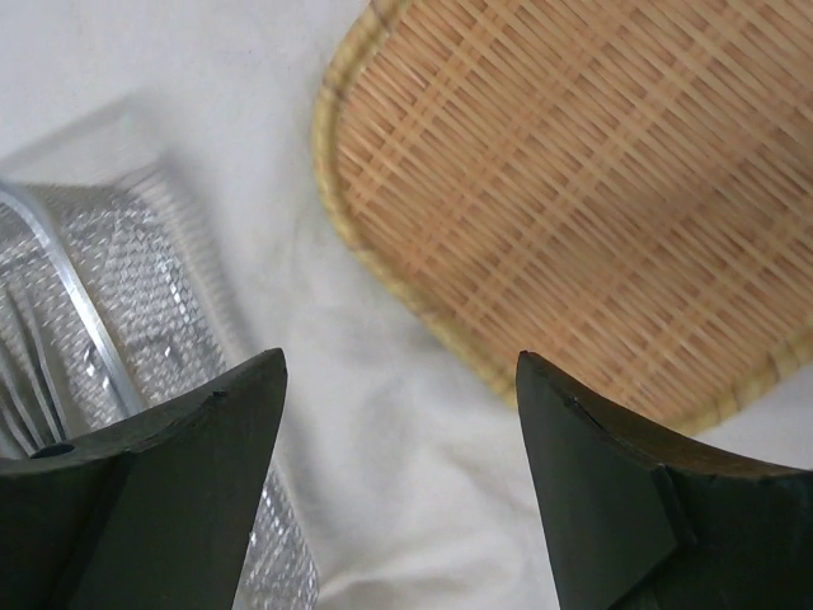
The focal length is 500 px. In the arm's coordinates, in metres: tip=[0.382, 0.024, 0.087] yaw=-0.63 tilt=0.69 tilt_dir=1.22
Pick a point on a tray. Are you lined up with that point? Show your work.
Tray: pixel (116, 292)
Going straight down, the gripper lands at: (433, 321)
Error right in the image ≈ -0.129 m
Error up in the image ≈ 0.010 m
Image right, in the arm's axes = (cos(yaw), sin(yaw)) = (cos(-0.63), sin(-0.63)) = (0.808, -0.589)
Image up, in the arm's axes = (-sin(yaw), cos(yaw)) = (0.589, 0.808)
Move = error right * image right + error up * image up = -0.129 * (0.808, -0.589) + 0.010 * (0.589, 0.808) = (-0.098, 0.084) m
New position = tip + move = (0.382, 0.024) + (-0.098, 0.084) = (0.284, 0.108) m
Distance to move = sqrt((-0.098)^2 + 0.084^2) = 0.129 m
Lined up (within 0.02 m)? 0.129 >= 0.02, so no
